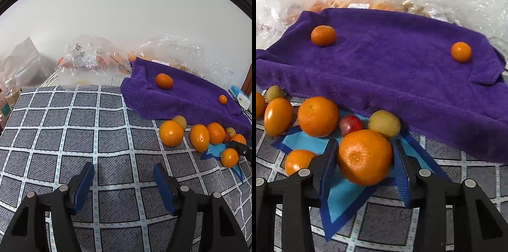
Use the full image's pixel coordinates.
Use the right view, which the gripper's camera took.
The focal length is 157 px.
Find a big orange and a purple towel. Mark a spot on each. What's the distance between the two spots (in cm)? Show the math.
Big orange: at (365, 157), depth ≈ 9.6 cm
Purple towel: at (399, 73), depth ≈ 18.7 cm
Difference across the image ≈ 8.4 cm
Depth difference = 18.7 − 9.6 = 9.1 cm
Straight-line distance = √(difference across the image² + depth difference²) = √(8.4² + 9.1²) = 12.4 cm
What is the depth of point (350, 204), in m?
0.10
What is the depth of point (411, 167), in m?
0.08
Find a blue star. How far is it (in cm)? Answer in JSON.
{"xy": [341, 189], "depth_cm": 11.3}
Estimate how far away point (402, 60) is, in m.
0.20
